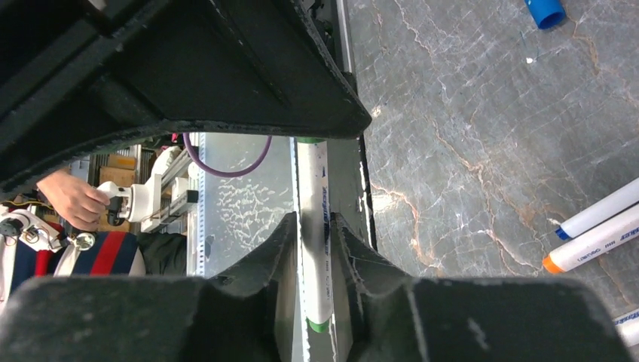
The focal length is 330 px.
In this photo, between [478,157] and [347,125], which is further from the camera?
[478,157]

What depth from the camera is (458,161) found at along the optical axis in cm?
25.7

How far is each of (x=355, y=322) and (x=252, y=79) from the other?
80 millimetres

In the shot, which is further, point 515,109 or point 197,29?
point 515,109

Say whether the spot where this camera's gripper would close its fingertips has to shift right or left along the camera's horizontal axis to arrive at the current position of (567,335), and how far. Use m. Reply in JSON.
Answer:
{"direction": "right", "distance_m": 0.026}

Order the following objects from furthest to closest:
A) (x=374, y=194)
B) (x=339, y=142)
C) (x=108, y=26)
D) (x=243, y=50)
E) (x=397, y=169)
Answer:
1. (x=339, y=142)
2. (x=374, y=194)
3. (x=397, y=169)
4. (x=243, y=50)
5. (x=108, y=26)

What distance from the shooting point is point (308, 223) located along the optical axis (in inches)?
5.60

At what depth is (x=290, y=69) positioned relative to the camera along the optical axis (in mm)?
112

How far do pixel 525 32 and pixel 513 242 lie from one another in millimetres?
147

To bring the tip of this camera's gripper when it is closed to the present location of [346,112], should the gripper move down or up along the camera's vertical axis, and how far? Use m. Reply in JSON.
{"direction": "up", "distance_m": 0.045}

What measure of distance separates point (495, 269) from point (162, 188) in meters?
0.91

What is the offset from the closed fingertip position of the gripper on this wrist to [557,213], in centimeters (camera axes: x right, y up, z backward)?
(15.2, -0.3, -5.2)

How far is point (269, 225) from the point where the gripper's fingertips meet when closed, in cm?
33.4

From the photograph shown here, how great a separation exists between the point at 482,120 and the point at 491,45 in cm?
5.7

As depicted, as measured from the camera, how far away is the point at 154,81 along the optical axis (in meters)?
0.09

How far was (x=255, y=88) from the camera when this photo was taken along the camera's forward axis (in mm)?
107

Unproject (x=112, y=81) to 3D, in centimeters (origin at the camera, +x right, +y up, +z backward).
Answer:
(-5.3, 2.6, -8.4)

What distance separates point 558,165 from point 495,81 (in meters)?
0.08

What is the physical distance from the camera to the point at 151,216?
915 mm

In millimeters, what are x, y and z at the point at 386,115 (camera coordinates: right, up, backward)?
(68, 65, -322)

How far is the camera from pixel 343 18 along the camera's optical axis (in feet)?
1.28

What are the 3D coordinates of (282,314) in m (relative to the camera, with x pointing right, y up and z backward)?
(-0.010, -0.035, -0.087)

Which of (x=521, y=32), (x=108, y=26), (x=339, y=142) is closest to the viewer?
(x=108, y=26)

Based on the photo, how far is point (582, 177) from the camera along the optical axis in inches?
7.61

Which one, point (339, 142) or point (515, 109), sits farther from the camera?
point (339, 142)

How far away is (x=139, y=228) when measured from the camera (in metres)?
1.02
